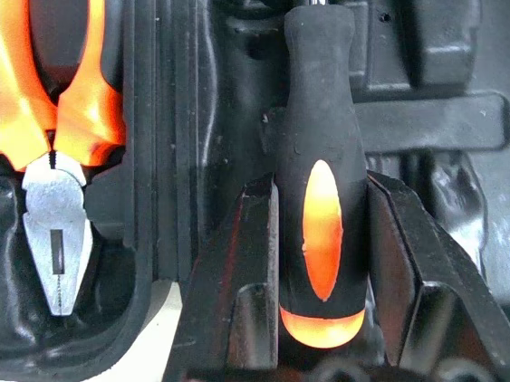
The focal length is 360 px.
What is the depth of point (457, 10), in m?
0.110
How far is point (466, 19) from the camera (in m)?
0.110
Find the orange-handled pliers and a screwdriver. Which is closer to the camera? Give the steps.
Orange-handled pliers: pixel (58, 119), depth ≈ 11.4 cm
Screwdriver: pixel (322, 192), depth ≈ 7.9 cm
Depths: 7.9 < 11.4
Answer: screwdriver
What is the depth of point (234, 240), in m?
0.066
